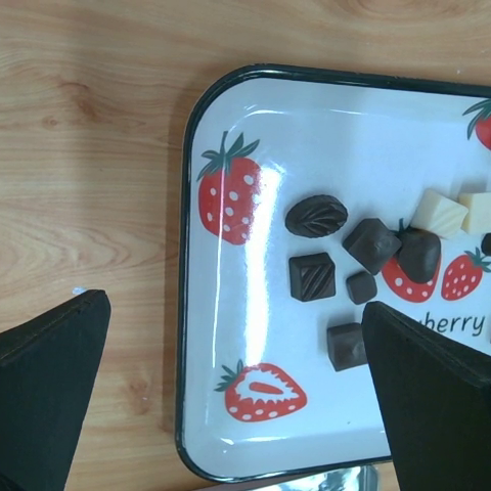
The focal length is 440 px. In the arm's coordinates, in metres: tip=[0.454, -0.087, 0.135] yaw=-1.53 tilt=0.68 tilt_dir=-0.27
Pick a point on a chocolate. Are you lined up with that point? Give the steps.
Chocolate: at (316, 217)
Where the gripper would land, going straight down: (191, 238)
Offset right in the picture ≈ 0.074 m
Offset up in the picture ≈ 0.012 m
Picture right, in the arm's axes = (cos(yaw), sin(yaw)) = (cos(-1.53), sin(-1.53)) = (0.041, -0.999)
Picture up, in the arm's axes = (-sin(yaw), cos(yaw)) = (0.999, 0.041)
Move = offset right × picture right + offset up × picture up = 0.074 × (0.041, -0.999) + 0.012 × (0.999, 0.041) = (0.015, -0.073) m
Target = tip + move = (0.454, -0.087) + (0.015, -0.073) = (0.469, -0.160) m
Length of the move = √(0.015² + (-0.073)²) = 0.075 m
Lined up (within 0.02 m)? 0.075 ≥ 0.02, so no
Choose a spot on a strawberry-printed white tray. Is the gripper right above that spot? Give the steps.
Strawberry-printed white tray: at (302, 132)
Where the gripper would land, going straight down: (191, 238)
Offset right in the picture ≈ 0.066 m
Offset up in the picture ≈ 0.060 m
Picture right, in the arm's axes = (cos(yaw), sin(yaw)) = (cos(-1.53), sin(-1.53)) = (0.041, -0.999)
Picture up, in the arm's axes = (-sin(yaw), cos(yaw)) = (0.999, 0.041)
Move = offset right × picture right + offset up × picture up = 0.066 × (0.041, -0.999) + 0.060 × (0.999, 0.041) = (0.063, -0.063) m
Target = tip + move = (0.454, -0.087) + (0.063, -0.063) = (0.517, -0.150) m
Length of the move = √(0.063² + (-0.063)²) = 0.089 m
Lined up (within 0.02 m)? 0.089 ≥ 0.02, so no
